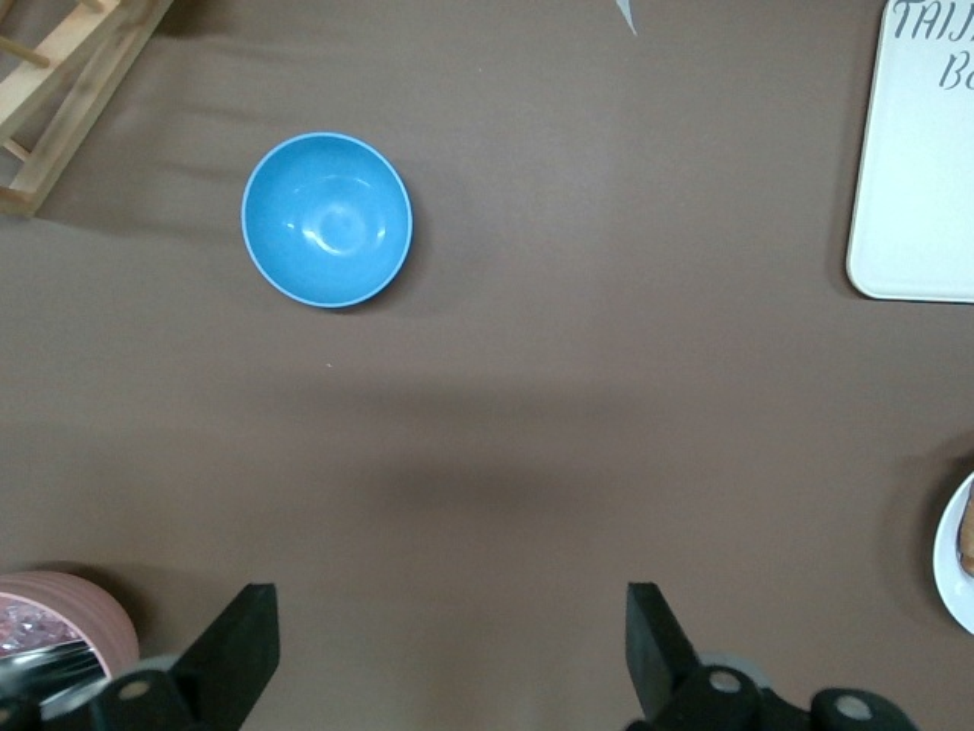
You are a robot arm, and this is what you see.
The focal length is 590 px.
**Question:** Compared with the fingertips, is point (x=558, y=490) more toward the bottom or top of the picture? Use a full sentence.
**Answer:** Point (x=558, y=490) is nearer the top of the picture than the fingertips.

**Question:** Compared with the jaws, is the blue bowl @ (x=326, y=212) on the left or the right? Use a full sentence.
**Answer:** For alignment with the blue bowl @ (x=326, y=212), the direction of travel is left.

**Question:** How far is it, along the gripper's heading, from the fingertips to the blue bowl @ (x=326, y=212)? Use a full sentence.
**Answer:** In the pointing direction, the distance still to close between the jaws and the blue bowl @ (x=326, y=212) is 35.3 cm.

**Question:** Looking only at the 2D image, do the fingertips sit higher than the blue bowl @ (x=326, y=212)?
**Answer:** No.

